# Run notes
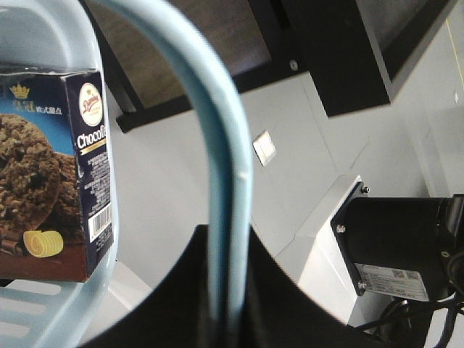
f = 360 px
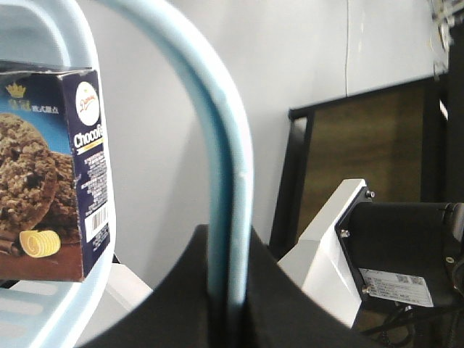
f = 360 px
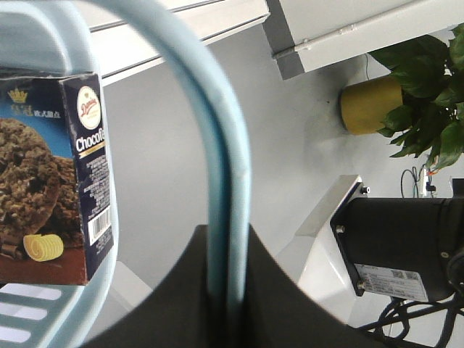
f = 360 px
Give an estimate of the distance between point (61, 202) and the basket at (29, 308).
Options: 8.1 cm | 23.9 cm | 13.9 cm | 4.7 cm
8.1 cm
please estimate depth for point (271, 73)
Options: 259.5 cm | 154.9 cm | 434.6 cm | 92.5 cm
154.9 cm
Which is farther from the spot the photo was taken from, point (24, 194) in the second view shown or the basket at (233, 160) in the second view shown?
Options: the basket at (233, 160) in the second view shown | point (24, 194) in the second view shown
point (24, 194) in the second view shown
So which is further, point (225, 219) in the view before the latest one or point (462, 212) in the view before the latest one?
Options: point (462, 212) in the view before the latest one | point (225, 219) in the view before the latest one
point (462, 212) in the view before the latest one
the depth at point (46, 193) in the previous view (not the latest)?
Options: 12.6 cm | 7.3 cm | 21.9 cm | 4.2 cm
21.9 cm
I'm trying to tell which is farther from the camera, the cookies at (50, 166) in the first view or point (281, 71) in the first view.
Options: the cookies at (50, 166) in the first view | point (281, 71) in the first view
point (281, 71) in the first view
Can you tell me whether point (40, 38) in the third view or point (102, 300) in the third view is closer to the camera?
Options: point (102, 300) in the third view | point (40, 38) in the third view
point (40, 38) in the third view
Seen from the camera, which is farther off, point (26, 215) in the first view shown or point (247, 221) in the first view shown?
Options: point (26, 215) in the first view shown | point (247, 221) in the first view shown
point (26, 215) in the first view shown
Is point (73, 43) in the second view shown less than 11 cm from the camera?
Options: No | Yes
No
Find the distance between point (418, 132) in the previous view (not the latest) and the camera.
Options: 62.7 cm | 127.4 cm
127.4 cm
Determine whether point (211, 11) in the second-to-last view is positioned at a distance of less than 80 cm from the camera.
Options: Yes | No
No
